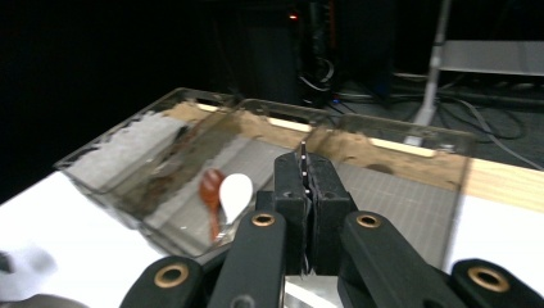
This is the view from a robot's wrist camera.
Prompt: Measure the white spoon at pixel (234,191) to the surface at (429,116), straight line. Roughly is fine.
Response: about 146 cm

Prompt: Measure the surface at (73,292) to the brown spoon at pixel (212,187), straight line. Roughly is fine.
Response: about 21 cm

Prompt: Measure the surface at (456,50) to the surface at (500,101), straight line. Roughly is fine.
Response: about 37 cm

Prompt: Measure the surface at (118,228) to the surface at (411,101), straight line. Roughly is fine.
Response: about 167 cm

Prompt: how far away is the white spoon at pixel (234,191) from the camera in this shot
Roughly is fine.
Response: about 38 cm

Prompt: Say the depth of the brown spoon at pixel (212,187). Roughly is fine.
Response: about 40 cm

